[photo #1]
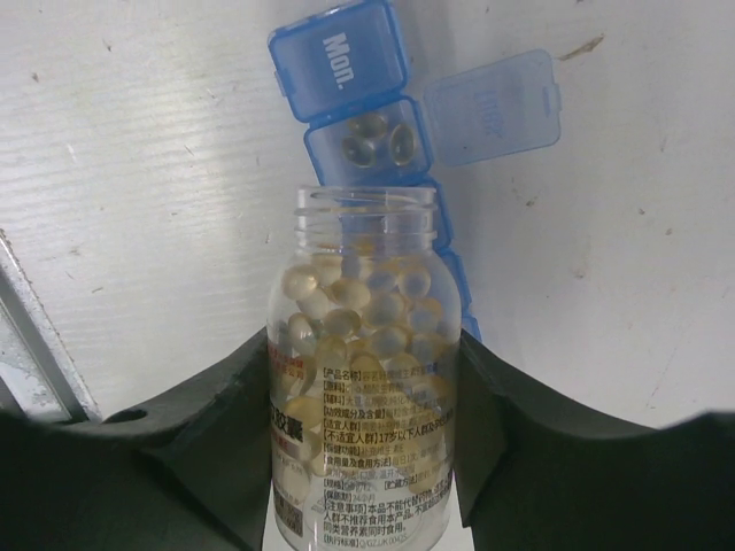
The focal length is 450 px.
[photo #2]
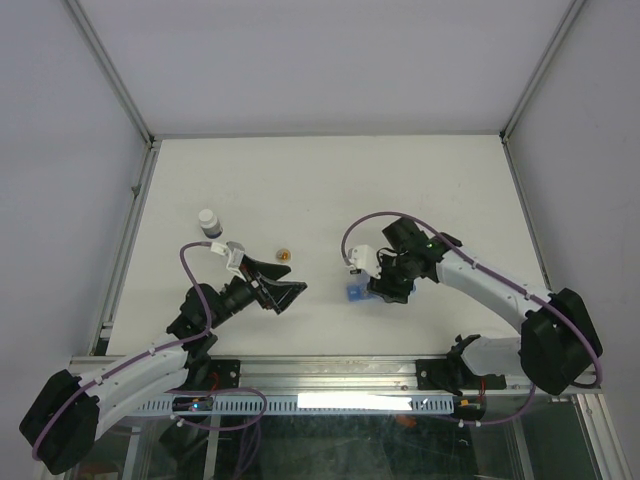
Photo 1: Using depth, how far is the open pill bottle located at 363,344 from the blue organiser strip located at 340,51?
9.1 cm
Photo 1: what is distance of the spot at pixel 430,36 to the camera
15.4 cm
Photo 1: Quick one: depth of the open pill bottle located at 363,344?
9.9 cm
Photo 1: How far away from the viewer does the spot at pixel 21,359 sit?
20.9 cm
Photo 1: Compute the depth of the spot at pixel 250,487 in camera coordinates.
10.1 cm
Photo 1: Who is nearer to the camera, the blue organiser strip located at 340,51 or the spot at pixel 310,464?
the spot at pixel 310,464
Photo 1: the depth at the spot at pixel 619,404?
22.6 cm
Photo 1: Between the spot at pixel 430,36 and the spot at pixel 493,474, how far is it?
13.9 cm
